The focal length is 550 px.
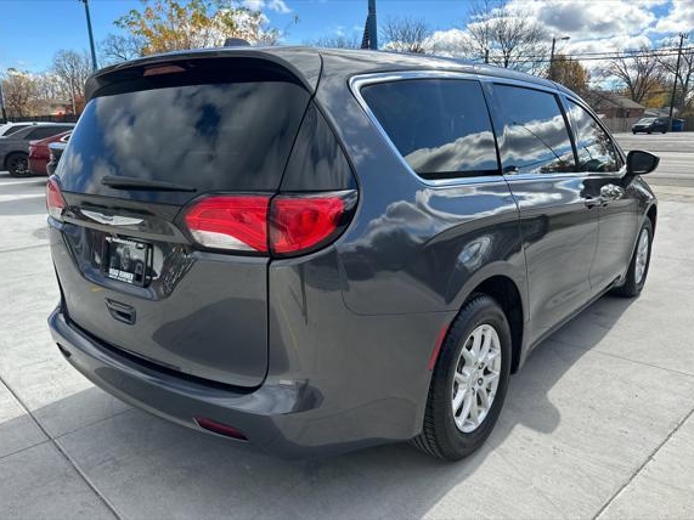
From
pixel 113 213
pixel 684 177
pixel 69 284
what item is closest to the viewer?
pixel 113 213

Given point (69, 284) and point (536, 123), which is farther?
point (536, 123)

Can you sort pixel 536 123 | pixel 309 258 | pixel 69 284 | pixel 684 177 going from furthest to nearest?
pixel 684 177 > pixel 536 123 > pixel 69 284 > pixel 309 258

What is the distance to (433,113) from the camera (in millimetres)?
2466

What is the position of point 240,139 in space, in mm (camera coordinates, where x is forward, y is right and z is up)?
(1942, -377, 426)

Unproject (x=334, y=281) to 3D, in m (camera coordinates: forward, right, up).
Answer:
(1.86, -0.04, -0.07)

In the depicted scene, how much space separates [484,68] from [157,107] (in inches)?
67.9

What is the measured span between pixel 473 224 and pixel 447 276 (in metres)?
0.30

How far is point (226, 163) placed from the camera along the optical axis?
75.6 inches

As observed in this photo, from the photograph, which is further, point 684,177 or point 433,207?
point 684,177

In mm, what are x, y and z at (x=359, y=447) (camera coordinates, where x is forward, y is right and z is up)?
(2146, 47, -729)

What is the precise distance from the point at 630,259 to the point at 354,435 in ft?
11.3

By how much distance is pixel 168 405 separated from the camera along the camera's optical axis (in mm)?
2098

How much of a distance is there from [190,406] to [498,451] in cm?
154

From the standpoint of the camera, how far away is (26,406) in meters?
3.13

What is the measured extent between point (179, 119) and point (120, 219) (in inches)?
17.7

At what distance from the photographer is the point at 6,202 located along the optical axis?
1121cm

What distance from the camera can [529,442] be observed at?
2777 millimetres

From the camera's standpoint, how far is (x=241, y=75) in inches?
80.2

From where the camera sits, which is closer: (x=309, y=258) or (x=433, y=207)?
(x=309, y=258)

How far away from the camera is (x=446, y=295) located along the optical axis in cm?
220

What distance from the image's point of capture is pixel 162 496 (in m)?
2.37

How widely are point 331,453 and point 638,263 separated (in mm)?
3987
